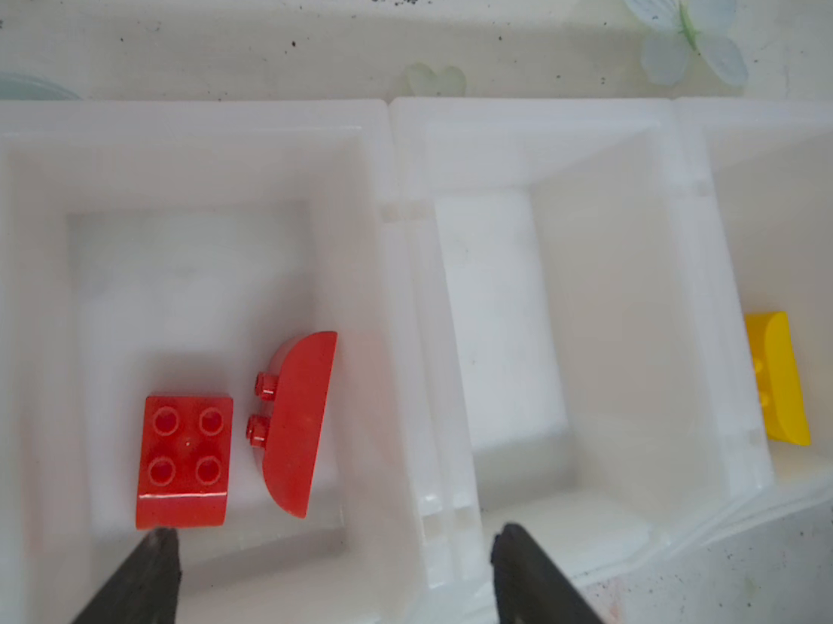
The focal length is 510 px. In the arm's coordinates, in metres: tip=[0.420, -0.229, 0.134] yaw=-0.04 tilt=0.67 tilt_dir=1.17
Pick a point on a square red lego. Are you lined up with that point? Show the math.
Square red lego: pixel (186, 461)
Spot straight below the gripper: (274, 463)
Offset right in the picture ≈ -0.030 m
Offset up in the picture ≈ 0.000 m
Picture right, in the arm's axes = (cos(yaw), sin(yaw)) = (cos(-0.04), sin(-0.04)) = (0.999, -0.040)
Picture up, in the arm's axes = (-sin(yaw), cos(yaw)) = (0.040, 0.999)
Move = offset right · picture right + offset up · picture up = -0.030 · (0.999, -0.040) + 0.000 · (0.040, 0.999) = (-0.030, 0.001) m
Goal = tip + move = (0.420, -0.229) + (-0.030, 0.001) = (0.390, -0.228) m
Distance to move = √((-0.030)² + 0.001²) = 0.030 m
Lined up (within 0.02 m)? 0.030 ≥ 0.02, so no
